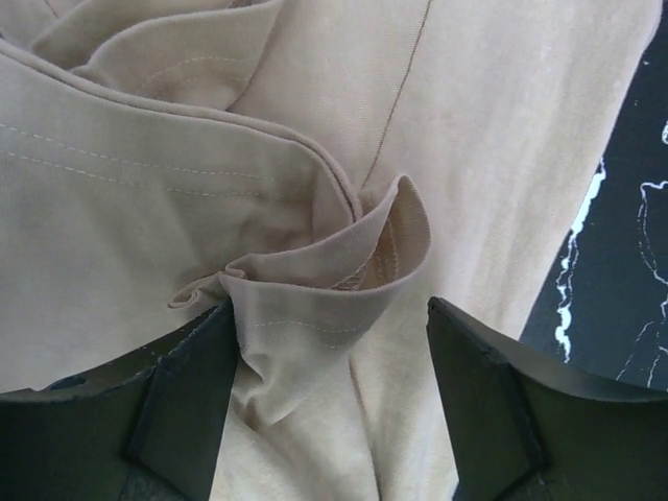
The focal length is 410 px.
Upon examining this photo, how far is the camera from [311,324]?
146 millimetres

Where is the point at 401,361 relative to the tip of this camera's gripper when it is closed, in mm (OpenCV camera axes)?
(28, 26, 23)

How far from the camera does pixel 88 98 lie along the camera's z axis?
0.394ft

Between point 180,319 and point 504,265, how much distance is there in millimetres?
133

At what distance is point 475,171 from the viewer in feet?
0.527

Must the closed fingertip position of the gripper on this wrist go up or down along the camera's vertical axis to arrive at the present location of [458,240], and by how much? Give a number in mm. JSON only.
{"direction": "up", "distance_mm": 25}

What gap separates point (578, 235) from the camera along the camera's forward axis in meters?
0.182

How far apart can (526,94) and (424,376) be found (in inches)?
4.76

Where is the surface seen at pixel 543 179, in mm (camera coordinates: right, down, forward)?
(85, -31, 168)

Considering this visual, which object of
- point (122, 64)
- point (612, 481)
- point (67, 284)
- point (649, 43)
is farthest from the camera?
point (649, 43)

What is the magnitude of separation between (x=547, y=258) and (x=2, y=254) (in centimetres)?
20.8

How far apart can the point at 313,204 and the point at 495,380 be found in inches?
3.50

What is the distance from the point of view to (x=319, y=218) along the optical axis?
0.152 metres

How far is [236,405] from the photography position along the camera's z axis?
0.160 meters

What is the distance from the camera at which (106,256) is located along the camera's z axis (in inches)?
5.62

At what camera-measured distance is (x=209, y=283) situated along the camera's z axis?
146 millimetres

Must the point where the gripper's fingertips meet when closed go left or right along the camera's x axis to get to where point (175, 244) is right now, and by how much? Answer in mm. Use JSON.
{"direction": "left", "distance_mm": 56}

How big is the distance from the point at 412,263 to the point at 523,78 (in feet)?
0.273

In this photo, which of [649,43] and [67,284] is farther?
[649,43]

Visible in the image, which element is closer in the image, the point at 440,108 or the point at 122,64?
the point at 122,64

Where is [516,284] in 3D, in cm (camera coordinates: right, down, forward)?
(7.7, 1.3, 17.7)

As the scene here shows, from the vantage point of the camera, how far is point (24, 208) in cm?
13.2

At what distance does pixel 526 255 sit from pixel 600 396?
0.124 m

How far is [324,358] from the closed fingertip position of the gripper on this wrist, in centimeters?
2.1

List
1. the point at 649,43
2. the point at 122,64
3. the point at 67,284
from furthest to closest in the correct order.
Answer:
1. the point at 649,43
2. the point at 67,284
3. the point at 122,64

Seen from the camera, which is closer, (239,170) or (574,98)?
(239,170)

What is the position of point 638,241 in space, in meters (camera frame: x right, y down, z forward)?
(0.140, -0.006, 0.189)
